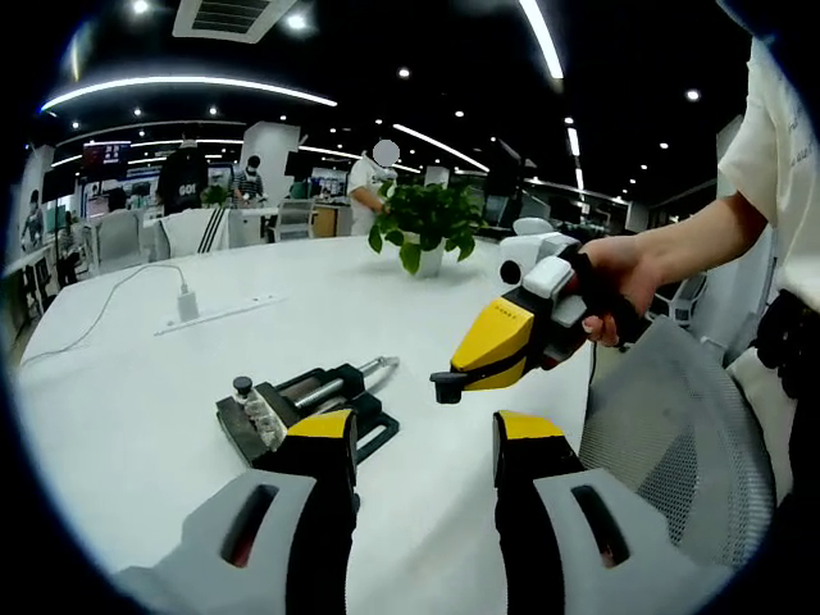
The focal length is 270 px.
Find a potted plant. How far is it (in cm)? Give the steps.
Pixel: (433, 218)
Edges: (374, 225), (473, 235)
Span in the image = √((473 - 374)² + (235 - 225)²) = 100 px
Actual span ≈ 28.8 cm
Distance = focal length × actual span / span in the image = 270 × 28.8 / 100 = 77.8 cm
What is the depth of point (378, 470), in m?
0.199
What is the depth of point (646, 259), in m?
0.165
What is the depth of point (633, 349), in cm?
29.4
